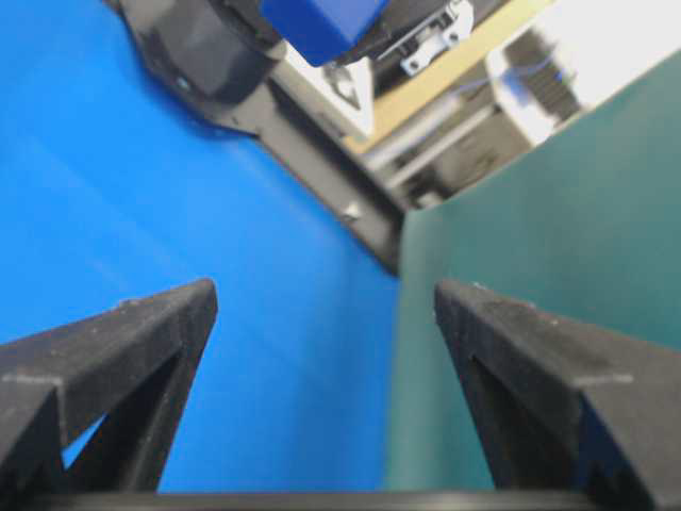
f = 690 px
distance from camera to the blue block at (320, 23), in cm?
I'd estimate 30.1 cm.

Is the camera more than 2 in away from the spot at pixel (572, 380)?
Yes

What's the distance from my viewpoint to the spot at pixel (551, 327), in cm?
It's 10.7 cm away.

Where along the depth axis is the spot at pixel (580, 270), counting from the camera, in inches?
I'd say 26.6 in.

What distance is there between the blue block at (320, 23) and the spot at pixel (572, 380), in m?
About 0.249 m.

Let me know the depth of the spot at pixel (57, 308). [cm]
The camera is 46.3 cm from the spot at pixel (57, 308).

